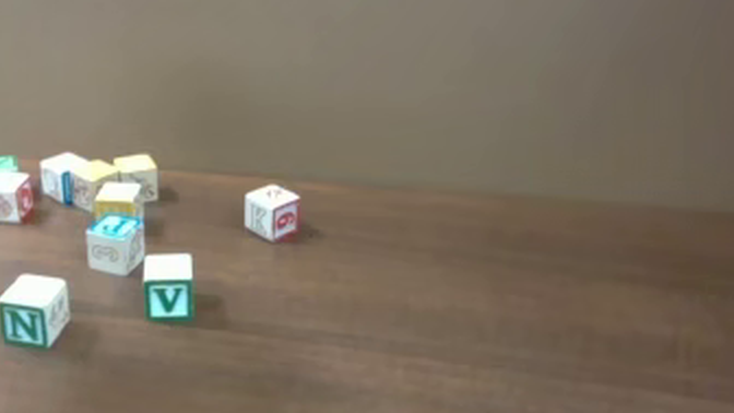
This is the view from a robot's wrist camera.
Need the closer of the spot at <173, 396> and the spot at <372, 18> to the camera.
spot at <173, 396>

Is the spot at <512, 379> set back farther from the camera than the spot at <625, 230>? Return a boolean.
False

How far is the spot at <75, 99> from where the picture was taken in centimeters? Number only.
60.7

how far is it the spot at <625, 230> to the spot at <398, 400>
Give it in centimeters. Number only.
29.7

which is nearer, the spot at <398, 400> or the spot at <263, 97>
spot at <398, 400>

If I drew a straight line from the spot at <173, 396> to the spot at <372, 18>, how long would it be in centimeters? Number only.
34.7

